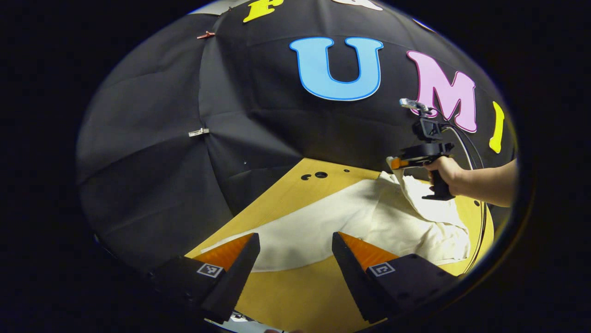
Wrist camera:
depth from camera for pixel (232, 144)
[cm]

67.5 centimetres

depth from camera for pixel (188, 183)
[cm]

57.1 centimetres

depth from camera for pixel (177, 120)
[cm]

46.9 centimetres

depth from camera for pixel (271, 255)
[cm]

27.7 centimetres

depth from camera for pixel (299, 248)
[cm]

29.6 centimetres

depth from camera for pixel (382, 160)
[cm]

55.8 centimetres

